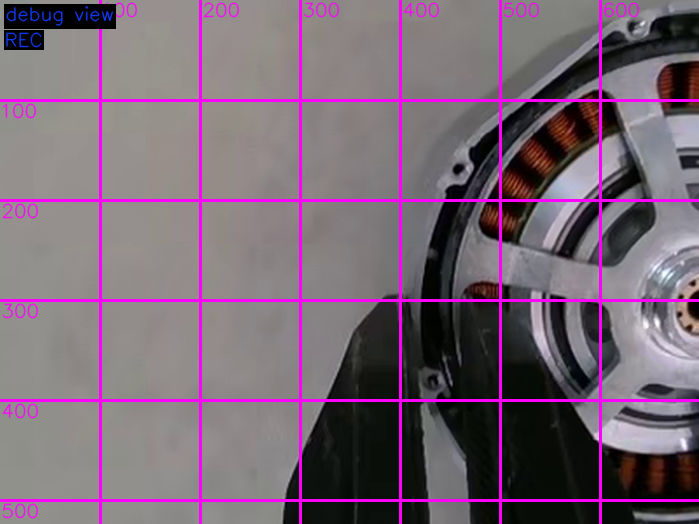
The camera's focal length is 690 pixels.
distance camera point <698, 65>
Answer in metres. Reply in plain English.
Its depth is about 0.094 m.

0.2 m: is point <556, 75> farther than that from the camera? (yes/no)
no

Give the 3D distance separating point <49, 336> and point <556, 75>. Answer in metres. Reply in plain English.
They're about 0.122 m apart.

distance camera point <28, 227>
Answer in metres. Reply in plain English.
About 0.161 m.

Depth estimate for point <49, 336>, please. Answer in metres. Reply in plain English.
0.157 m from the camera.

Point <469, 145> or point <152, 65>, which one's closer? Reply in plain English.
I'd say point <469, 145>.

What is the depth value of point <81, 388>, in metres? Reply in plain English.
Around 0.155 m.

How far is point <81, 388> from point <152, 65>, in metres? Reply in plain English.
The distance is about 0.076 m.

